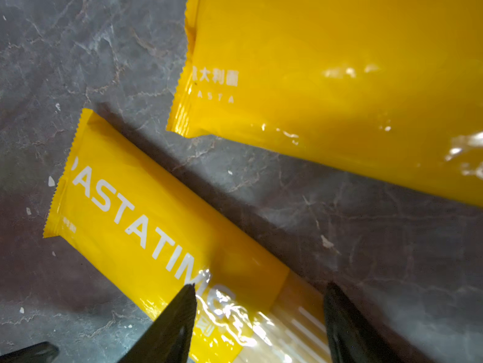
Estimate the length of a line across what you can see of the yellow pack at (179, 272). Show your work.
Actual size ≈ 6.9 cm
Edge pixels: (147, 313), (224, 217)
Size in pixels = √((224 − 147)² + (313 − 217)²) = 123 px
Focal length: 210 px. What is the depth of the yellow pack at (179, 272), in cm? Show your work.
Depth = focal length × actual size / size in pixels = 210 × 6.9 / 123 = 11.8 cm
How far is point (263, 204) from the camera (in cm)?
11.3
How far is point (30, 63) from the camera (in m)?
0.158
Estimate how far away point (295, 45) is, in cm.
6.9
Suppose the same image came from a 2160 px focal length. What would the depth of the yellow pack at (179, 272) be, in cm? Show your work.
Depth = focal length × actual size / size in pixels = 2160 × 6.9 / 123 = 121.2 cm
